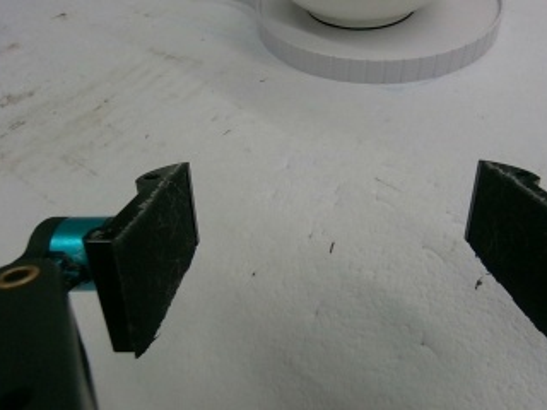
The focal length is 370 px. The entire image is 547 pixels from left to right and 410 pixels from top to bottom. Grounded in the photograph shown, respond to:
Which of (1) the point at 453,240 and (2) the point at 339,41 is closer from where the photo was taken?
(1) the point at 453,240

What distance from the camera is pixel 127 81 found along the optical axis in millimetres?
245

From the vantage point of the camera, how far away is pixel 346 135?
0.19m

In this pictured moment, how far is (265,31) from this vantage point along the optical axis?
9.63 inches

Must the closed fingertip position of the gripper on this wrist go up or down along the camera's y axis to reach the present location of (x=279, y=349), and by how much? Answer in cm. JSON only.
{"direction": "down", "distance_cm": 4.3}

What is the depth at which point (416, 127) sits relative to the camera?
187 millimetres

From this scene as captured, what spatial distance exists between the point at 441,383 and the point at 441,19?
21.5cm

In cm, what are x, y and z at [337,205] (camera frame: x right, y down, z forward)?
(2.8, 0.0, 16.2)

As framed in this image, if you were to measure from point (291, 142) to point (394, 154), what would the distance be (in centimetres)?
5.2

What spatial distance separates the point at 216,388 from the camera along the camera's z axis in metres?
0.12

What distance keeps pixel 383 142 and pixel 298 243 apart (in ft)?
0.24

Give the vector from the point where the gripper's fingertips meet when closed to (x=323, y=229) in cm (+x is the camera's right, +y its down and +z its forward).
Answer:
(0.4, 0.4, 4.4)

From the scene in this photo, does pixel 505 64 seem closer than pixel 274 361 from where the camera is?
No

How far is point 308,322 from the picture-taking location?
5.18 inches

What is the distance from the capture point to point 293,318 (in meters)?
0.13

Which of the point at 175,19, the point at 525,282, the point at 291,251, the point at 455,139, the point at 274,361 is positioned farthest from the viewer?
the point at 175,19

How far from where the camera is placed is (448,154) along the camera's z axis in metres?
0.17

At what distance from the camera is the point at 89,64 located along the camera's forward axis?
10.37 inches

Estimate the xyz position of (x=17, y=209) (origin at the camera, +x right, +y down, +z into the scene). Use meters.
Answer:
(-0.120, 0.002, 0.185)

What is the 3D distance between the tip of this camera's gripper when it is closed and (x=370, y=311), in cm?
4.1

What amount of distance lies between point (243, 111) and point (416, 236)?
118mm

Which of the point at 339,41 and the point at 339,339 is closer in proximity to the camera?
the point at 339,339

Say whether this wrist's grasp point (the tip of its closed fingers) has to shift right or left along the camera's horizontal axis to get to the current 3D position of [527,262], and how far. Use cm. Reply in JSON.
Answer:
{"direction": "right", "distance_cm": 3.9}

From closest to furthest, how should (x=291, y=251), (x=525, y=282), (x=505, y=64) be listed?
(x=525, y=282), (x=291, y=251), (x=505, y=64)

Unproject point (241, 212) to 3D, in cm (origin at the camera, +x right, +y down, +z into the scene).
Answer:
(-1.4, 0.3, 16.6)

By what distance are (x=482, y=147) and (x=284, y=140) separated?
0.10 m

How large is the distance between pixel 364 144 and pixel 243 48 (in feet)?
0.41
